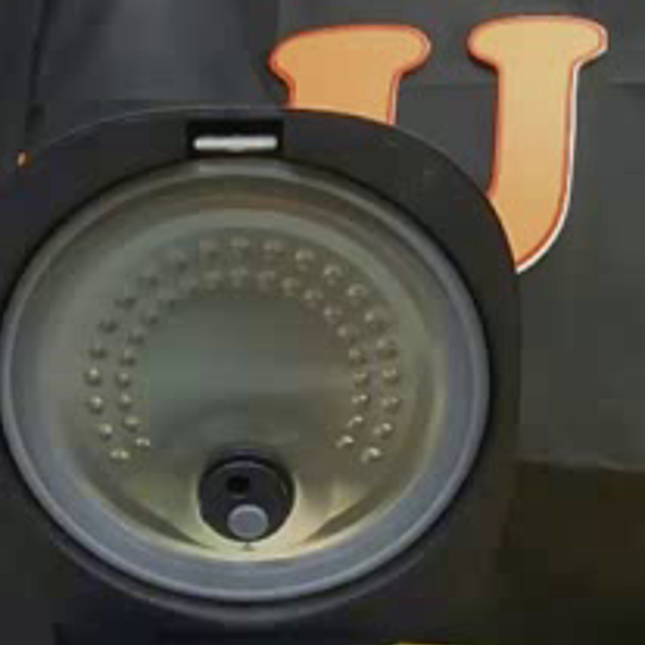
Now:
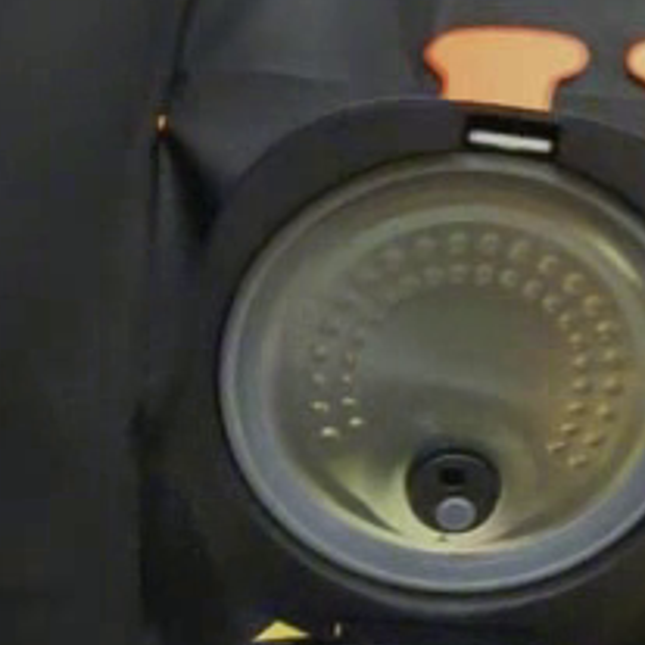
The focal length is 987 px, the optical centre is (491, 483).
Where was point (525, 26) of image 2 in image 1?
[366, 23]
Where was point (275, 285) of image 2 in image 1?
[38, 312]
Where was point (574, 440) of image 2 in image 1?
[366, 435]
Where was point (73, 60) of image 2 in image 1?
out of view
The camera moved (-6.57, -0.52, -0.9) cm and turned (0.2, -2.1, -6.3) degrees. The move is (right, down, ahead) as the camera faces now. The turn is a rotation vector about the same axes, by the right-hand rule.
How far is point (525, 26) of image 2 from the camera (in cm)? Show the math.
Match in image 1: (366, 23)
Lens distortion: too large to triangulate
Estimated depth: about 82.3 cm
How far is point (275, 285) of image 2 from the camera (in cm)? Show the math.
Match in image 1: (38, 312)
Lens distortion: too large to triangulate
Estimated depth: about 34.3 cm
